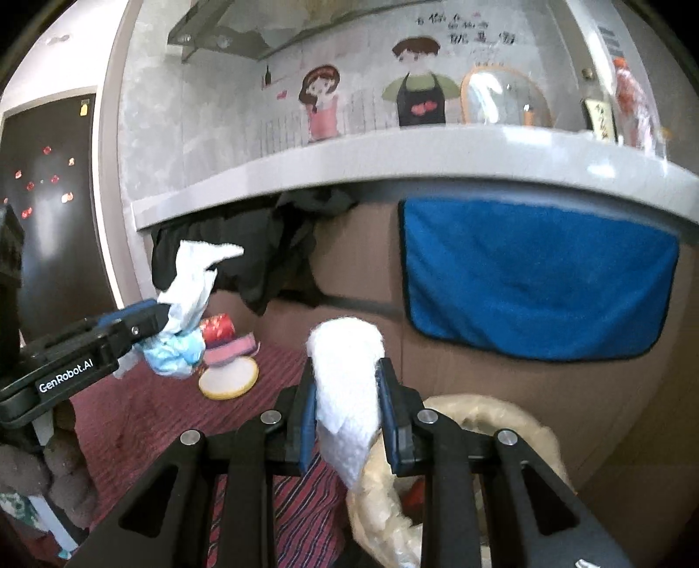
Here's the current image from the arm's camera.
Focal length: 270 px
Distance, the surface at <437, 190> to the surface at <256, 254>? About 25.5 centimetres
How far do you reckon the surface at <276, 377> is from the surface at <320, 245>? About 22.2 centimetres
Find the depth of the surface at <437, 190>. About 26.4 centimetres
Depth to the surface at <243, 359>, please. About 43.5 centimetres
Could you estimate how far the surface at <254, 226> is from the camera? About 37.8 centimetres
Depth of the surface at <276, 377> from the viewer? About 41.5 centimetres
